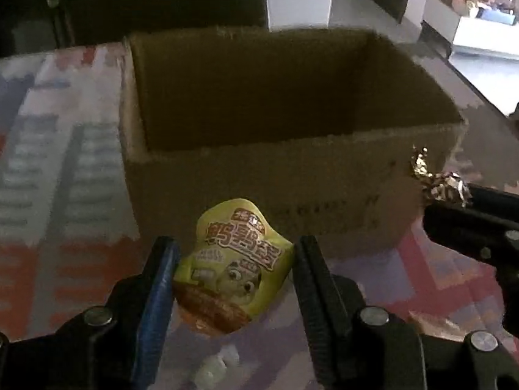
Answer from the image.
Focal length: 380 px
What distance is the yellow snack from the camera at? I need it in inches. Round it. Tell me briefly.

Looks like 4 inches.

